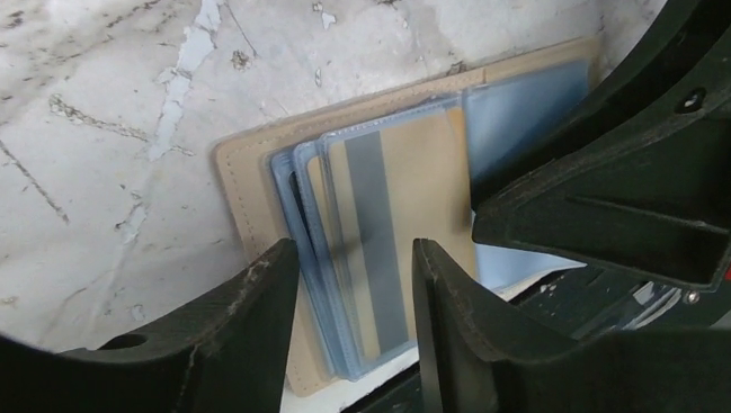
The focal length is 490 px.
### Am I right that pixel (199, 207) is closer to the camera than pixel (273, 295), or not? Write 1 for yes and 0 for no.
0

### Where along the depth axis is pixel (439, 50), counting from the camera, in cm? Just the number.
17.3

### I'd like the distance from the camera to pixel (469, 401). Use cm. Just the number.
6.2

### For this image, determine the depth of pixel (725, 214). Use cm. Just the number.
14.8

